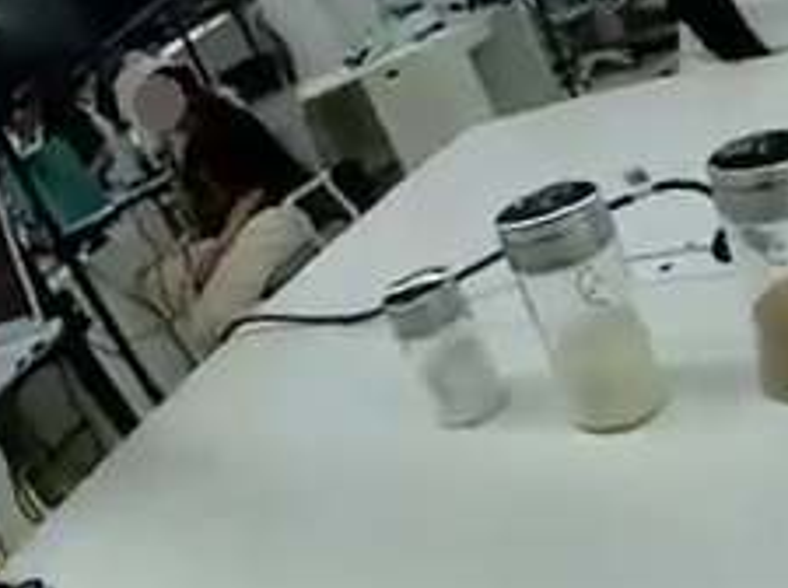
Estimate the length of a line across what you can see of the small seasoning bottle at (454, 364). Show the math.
Physical size: about 9.4 cm
Edge pixels: (410, 275), (482, 419)
Size in pixels = sqrt((482 - 410)^2 + (419 - 275)^2) = 161 px
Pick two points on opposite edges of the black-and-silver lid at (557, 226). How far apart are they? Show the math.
Physical size: about 5.0 cm
Edge pixels: (505, 253), (602, 204)
Size in pixels = sqrt((602 - 505)^2 + (253 - 204)^2) = 109 px
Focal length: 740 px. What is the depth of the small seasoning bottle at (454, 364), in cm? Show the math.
Depth = focal length * physical size / size in pixels = 740 * 9.4 / 161 = 43.2 cm
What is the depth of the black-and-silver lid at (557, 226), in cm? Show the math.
Depth = focal length * physical size / size in pixels = 740 * 5.0 / 109 = 33.9 cm
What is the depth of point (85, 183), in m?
1.708
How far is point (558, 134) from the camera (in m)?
0.919
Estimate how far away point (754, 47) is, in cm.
96.6
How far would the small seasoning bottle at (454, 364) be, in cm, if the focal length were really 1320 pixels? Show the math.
Depth = focal length * physical size / size in pixels = 1320 * 9.4 / 161 = 77.1 cm
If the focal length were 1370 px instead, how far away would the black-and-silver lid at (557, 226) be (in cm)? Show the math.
Depth = focal length * physical size / size in pixels = 1370 * 5.0 / 109 = 62.8 cm
